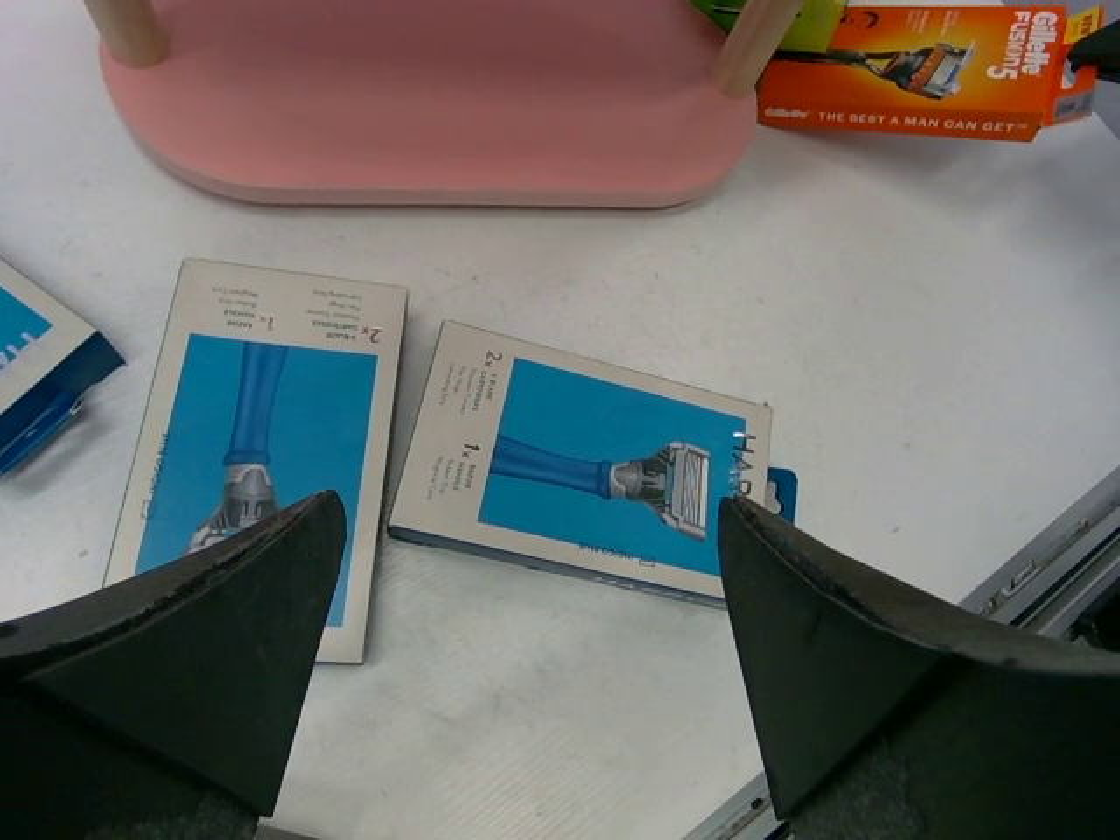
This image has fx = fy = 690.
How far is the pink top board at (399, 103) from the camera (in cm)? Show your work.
Physical size ≈ 38.4 cm
Opposite edges: (114, 103), (753, 103)
Size in the image = 753 - 114 = 639 px
Depth = focal length × physical size / size in the image = 690 × 38.4 / 639 = 41.5 cm
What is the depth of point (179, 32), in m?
0.383
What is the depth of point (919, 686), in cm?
6.7
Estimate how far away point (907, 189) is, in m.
0.507
